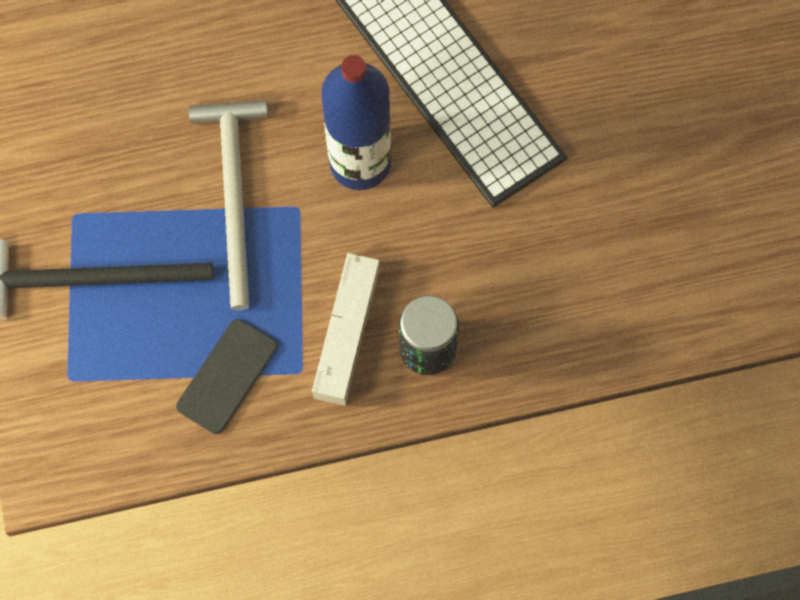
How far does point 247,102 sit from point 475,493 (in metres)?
1.056

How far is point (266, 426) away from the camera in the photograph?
2.183 metres

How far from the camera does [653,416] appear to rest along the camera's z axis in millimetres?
3095

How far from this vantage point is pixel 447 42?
2.335 m

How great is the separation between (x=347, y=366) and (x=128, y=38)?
0.604 m

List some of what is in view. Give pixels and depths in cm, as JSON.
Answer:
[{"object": "bottle", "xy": [357, 123], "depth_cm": 206.3}, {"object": "phone", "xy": [226, 376], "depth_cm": 219.5}]

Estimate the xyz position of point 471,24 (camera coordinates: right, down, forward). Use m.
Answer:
(0.105, -0.403, 2.363)

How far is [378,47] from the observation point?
2337 mm

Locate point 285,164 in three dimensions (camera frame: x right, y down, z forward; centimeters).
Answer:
(-16.3, -19.3, 229.8)

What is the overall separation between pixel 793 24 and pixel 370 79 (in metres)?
0.706

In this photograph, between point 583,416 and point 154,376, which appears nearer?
point 154,376

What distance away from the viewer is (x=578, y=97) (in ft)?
7.635

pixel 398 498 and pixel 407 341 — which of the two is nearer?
pixel 407 341

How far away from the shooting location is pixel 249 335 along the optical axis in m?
2.213

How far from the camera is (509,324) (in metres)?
2.225

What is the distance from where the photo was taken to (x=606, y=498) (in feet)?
9.999

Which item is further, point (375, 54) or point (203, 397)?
point (375, 54)

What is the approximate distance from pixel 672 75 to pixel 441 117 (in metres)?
0.344
